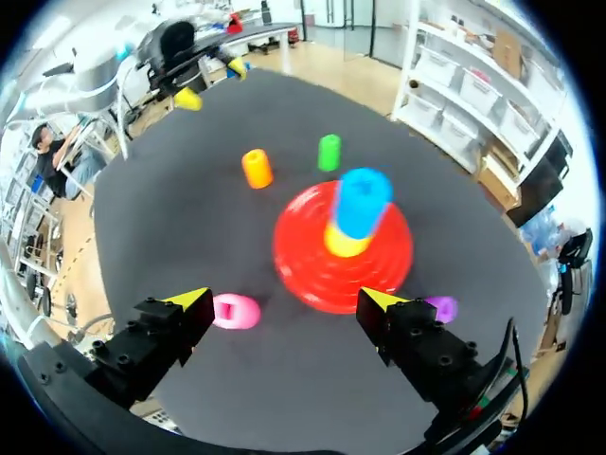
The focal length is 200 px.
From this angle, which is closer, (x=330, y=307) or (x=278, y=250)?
(x=330, y=307)

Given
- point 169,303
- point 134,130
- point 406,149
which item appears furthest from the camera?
point 134,130

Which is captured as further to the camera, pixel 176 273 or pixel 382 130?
pixel 382 130

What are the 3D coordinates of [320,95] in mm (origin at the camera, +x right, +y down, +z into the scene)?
(71, -310, 418)

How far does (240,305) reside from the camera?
176 mm

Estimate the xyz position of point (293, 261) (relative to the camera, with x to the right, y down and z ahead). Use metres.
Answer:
(0.002, 0.044, 0.218)

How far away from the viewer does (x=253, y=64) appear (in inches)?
92.23

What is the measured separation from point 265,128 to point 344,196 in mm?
294

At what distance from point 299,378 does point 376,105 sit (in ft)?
6.892

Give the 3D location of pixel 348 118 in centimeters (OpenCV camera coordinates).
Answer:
(12.0, -21.7, 36.7)

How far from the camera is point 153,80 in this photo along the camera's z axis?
0.616 feet

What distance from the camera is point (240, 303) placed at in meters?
0.177

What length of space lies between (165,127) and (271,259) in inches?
18.93

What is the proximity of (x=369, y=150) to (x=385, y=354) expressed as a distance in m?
0.329

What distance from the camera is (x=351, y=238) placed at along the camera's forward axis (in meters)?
0.178

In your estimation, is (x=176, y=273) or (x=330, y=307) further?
(x=176, y=273)

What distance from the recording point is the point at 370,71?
203.2 cm

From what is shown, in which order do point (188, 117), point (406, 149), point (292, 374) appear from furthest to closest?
point (188, 117)
point (406, 149)
point (292, 374)

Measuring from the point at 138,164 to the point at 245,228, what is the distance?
360 millimetres

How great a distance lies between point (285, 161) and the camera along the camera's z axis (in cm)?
32.0

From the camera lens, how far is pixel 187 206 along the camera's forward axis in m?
0.297

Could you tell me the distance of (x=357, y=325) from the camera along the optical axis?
0.659 ft

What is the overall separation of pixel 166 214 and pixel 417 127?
5.470ft
